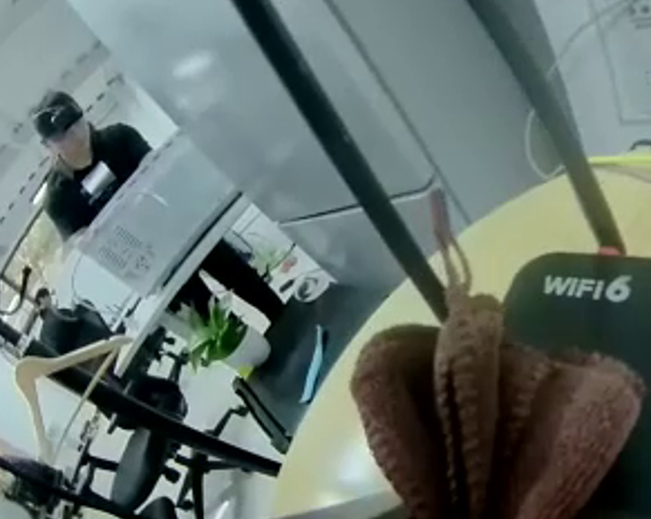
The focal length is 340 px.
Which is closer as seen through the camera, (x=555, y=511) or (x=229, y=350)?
(x=555, y=511)

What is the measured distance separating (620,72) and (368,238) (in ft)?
1.692

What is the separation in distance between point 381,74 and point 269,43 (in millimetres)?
361

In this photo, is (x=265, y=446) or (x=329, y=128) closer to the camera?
(x=329, y=128)

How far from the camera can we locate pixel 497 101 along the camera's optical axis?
584 mm

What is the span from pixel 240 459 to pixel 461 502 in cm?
97.4

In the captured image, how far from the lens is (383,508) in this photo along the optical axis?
7.2 cm

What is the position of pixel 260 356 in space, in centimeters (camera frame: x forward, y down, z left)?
(90.6, 24.4, 17.6)

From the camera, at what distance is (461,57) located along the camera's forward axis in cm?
52.1

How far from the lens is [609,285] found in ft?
0.345

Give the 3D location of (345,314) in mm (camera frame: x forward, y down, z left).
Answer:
(779, 122, -42)

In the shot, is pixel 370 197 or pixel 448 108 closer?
pixel 370 197

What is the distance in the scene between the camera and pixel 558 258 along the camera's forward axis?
0.443ft

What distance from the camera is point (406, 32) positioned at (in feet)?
1.475

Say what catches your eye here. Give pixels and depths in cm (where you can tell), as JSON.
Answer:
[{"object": "antennas", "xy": [332, 142], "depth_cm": 12.2}, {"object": "brown cloth", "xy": [488, 406]}]

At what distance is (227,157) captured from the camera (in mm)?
766

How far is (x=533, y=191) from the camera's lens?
0.257 meters

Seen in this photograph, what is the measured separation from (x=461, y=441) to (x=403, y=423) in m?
0.015
